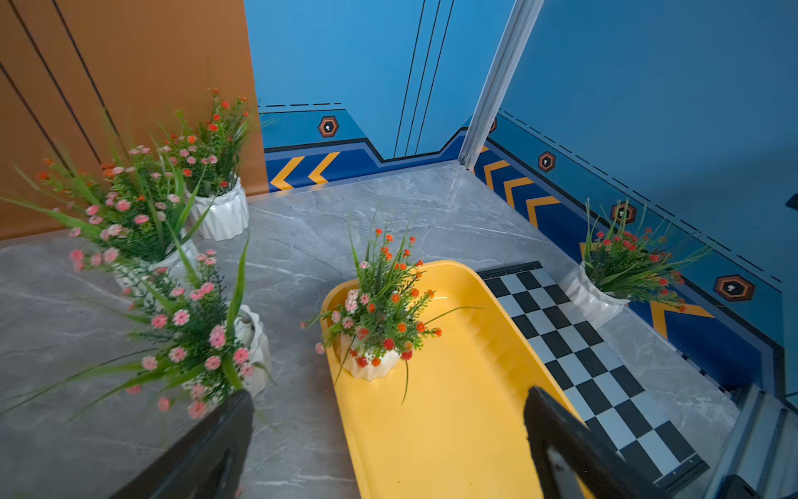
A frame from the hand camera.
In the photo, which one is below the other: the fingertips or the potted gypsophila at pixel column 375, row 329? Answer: the fingertips
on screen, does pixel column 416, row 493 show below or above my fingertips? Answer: below
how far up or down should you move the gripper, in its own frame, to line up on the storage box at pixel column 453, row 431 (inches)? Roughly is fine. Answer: down: 10 inches
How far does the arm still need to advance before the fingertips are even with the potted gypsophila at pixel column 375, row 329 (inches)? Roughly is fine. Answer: 5 inches
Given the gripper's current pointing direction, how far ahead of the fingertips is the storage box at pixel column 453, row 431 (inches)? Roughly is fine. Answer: 6 inches
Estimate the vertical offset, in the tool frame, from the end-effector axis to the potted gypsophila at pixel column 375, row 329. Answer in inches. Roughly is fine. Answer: down: 4 inches
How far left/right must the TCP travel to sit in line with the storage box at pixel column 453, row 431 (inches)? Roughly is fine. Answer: right: 3 inches
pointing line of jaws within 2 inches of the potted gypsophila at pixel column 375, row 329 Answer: no
